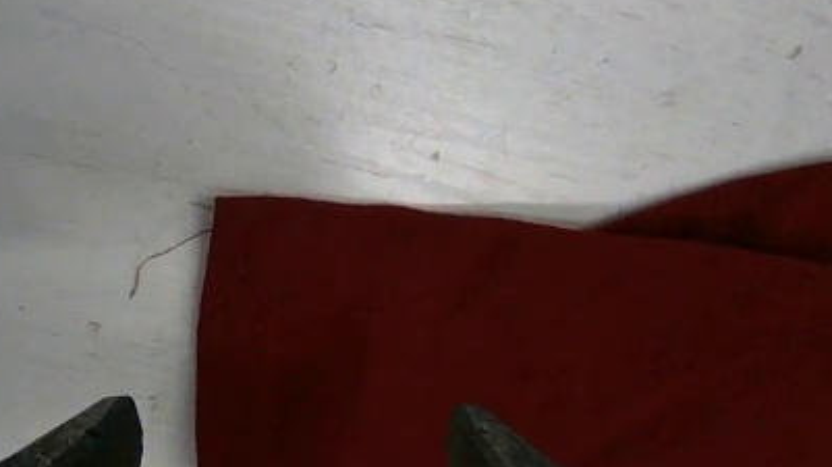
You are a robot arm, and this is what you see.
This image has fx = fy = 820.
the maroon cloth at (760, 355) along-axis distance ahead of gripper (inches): 2.2
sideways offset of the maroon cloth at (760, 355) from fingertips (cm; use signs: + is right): +12.9
